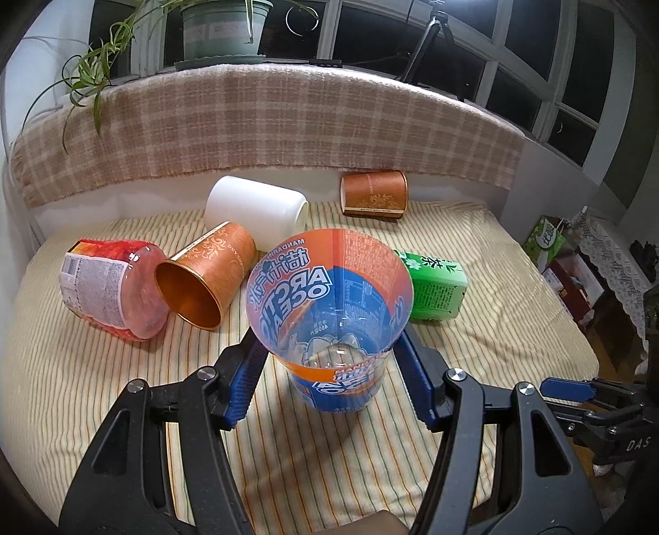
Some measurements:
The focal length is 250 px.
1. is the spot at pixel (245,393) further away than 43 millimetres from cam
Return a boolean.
True
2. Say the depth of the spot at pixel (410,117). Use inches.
Approx. 11.7 inches
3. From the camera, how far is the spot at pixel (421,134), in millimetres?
Approx. 320 millimetres
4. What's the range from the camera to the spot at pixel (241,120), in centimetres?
Approx. 25.1 centimetres
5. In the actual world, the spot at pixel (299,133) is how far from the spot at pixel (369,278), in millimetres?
Approx. 236 millimetres
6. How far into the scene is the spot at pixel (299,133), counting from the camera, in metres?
Approx. 0.283 metres
